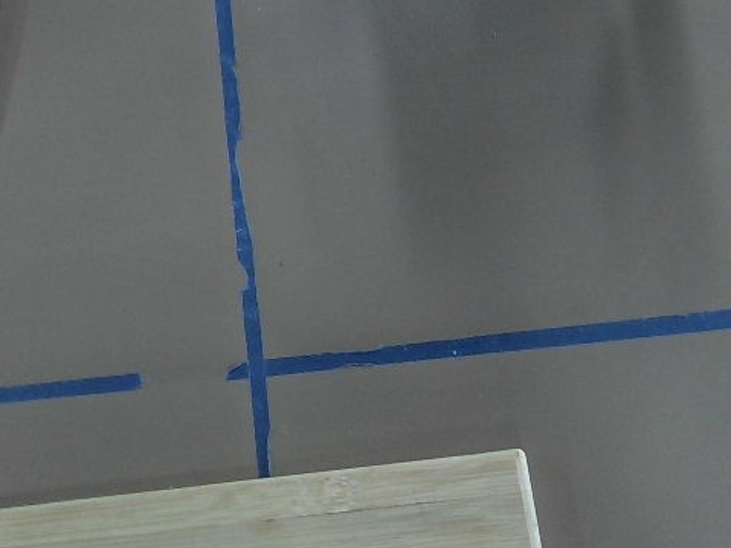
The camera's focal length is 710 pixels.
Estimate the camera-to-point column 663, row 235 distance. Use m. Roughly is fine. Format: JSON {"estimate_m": 0.36}
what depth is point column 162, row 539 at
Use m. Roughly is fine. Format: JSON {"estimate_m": 0.40}
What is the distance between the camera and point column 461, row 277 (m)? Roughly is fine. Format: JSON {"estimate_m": 0.38}
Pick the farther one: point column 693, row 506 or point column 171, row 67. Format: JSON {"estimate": "point column 171, row 67"}
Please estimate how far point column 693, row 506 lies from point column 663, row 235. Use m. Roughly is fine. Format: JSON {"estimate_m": 0.14}
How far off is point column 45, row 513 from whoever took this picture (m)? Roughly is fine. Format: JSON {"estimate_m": 0.42}
